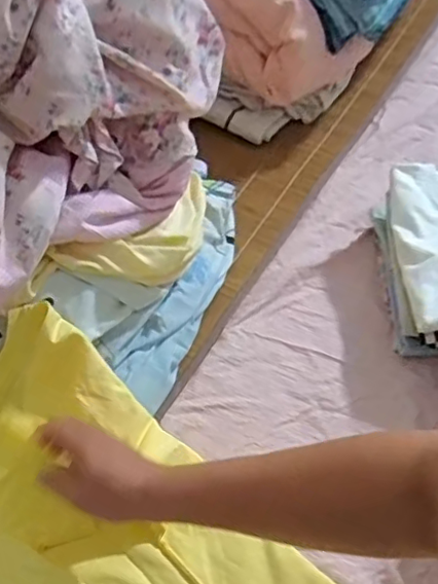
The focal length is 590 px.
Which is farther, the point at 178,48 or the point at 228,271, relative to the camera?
the point at 228,271

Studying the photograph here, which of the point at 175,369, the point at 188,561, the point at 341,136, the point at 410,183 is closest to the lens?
the point at 188,561

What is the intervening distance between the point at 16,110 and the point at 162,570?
0.431 meters

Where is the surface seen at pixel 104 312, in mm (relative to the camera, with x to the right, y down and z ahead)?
(-119, 23, 611)

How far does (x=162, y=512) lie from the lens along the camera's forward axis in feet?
1.408

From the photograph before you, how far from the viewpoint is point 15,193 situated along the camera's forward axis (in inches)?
21.30

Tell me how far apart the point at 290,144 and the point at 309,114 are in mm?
52

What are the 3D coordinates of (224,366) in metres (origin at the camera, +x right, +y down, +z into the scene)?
(0.005, 0.090, 0.695)

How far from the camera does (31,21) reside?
0.511m

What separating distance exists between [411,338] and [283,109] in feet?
1.382

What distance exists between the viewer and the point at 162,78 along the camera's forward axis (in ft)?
1.975

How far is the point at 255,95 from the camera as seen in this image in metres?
0.936

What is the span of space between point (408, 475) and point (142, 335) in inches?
14.15

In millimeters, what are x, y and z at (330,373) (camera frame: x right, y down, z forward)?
(123, 99, 703)

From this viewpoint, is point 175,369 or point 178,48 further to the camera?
point 175,369

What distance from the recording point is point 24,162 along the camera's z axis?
553 mm

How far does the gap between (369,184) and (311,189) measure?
0.078m

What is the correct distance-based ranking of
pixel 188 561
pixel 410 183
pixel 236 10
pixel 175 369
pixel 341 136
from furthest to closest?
pixel 341 136, pixel 236 10, pixel 410 183, pixel 175 369, pixel 188 561

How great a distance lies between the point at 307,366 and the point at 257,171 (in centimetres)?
32.1

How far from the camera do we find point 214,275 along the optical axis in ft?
2.478

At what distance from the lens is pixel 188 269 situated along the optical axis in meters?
0.715

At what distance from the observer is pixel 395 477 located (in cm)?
36.7

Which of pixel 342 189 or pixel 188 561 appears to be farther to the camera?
pixel 342 189
